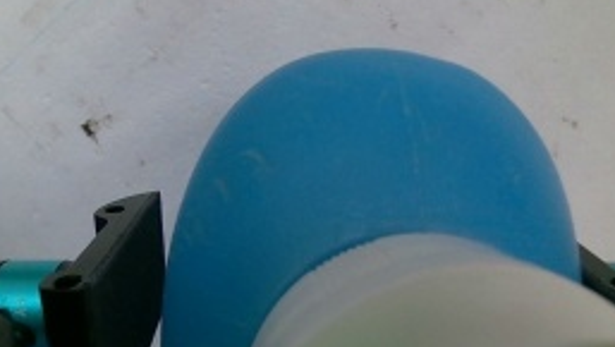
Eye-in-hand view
the point at (494, 22) depth estimate: 225 millimetres.
depth of the point at (360, 37): 220 millimetres.
distance camera to the point at (534, 111): 230 millimetres.
the point at (197, 128) distance from viewpoint: 216 millimetres.
